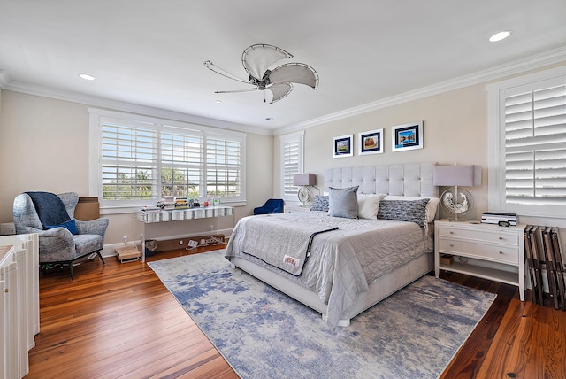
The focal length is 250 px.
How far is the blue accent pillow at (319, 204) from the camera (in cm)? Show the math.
Edge pixels: (311, 206), (328, 206)
Real size: about 30.0 cm
Size in pixels = 328 - 311 = 17 px
Distance = focal length * real size / size in pixels = 250 * 30.0 / 17 = 441.2 cm
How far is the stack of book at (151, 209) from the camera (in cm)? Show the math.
Edge pixels: (141, 209), (160, 208)
Real size: about 31.8 cm
Size in pixels = sqrt((160 - 141)^2 + (209 - 208)^2) = 19 px
Distance = focal length * real size / size in pixels = 250 * 31.8 / 19 = 418.4 cm
